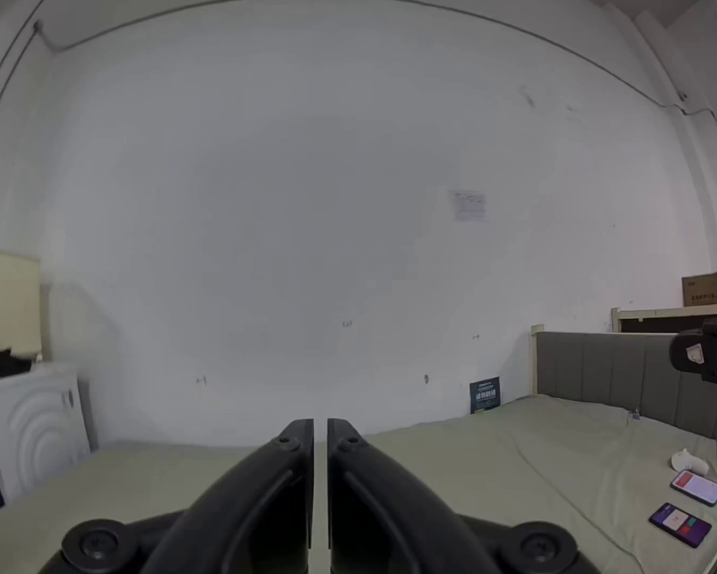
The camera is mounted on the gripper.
Who's closer to the camera, the point at (142, 386) or the point at (504, 461)?
point at (504, 461)
Who's closer to the camera, the point at (522, 238) or the point at (283, 337)?
point at (283, 337)
What's the distance to the point at (150, 366) from the camera position in inches? No need to be exact. Number only.
44
